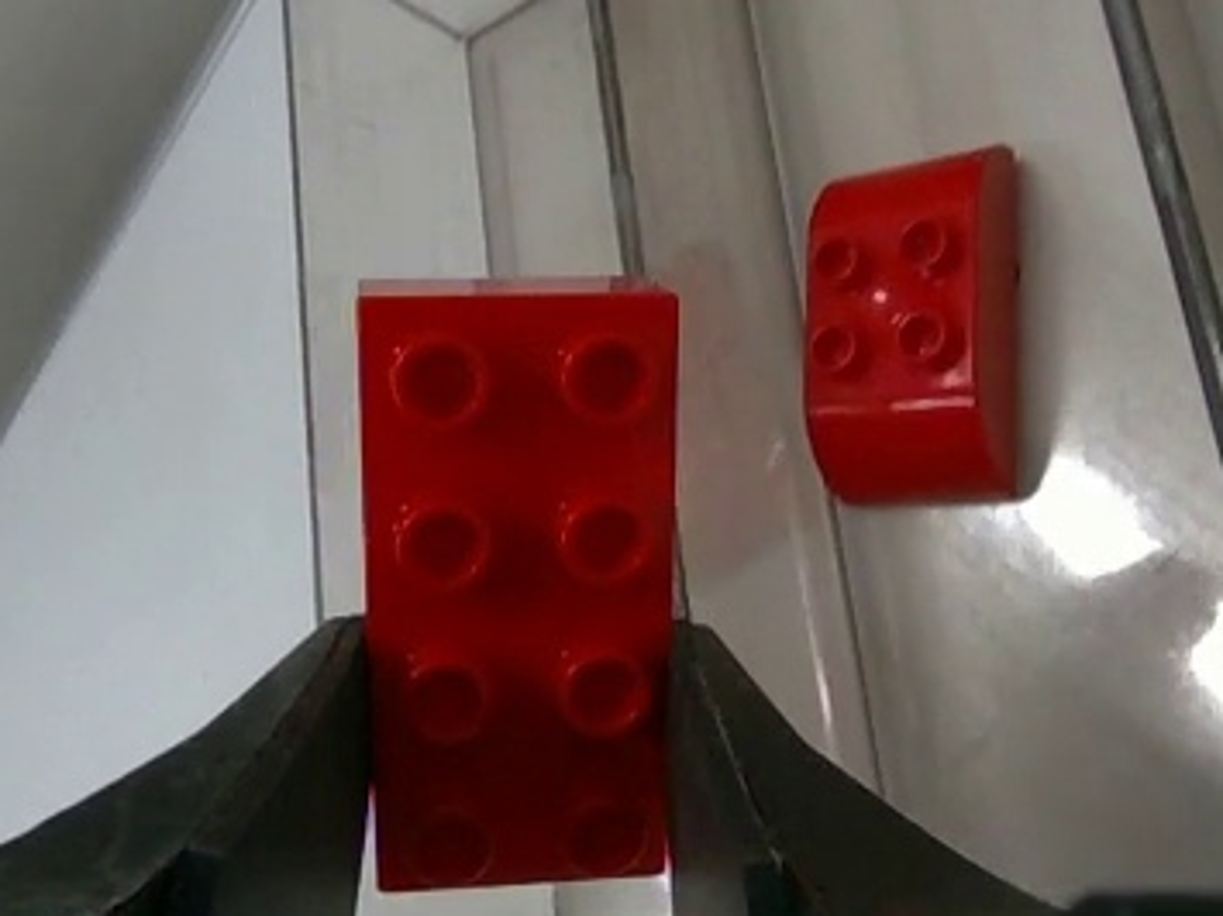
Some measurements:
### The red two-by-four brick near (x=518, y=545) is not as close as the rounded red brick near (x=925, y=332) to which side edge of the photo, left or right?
Right.

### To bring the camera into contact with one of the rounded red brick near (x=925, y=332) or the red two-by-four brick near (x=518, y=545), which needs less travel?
The red two-by-four brick.

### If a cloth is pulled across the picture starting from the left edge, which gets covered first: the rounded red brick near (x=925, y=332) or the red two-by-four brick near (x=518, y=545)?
The red two-by-four brick.

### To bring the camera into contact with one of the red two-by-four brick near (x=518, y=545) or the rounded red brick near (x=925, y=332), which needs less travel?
The red two-by-four brick.

